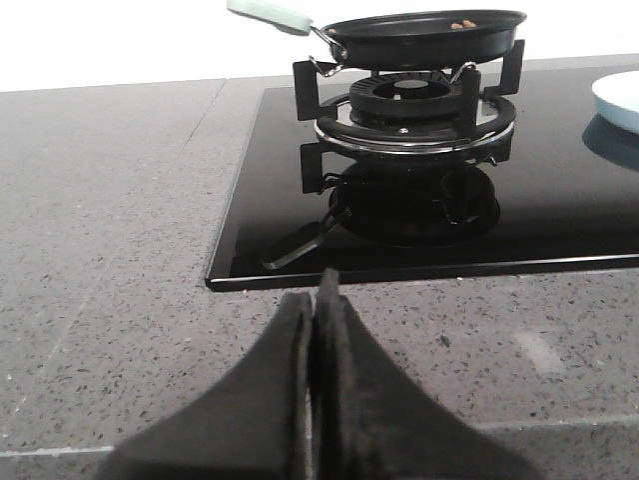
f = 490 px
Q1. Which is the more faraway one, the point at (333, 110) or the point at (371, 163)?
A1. point at (333, 110)

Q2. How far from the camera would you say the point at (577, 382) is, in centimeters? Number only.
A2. 18.3

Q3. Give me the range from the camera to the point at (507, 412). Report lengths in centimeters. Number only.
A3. 17.2

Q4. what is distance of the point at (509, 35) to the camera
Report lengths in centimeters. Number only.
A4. 36.0

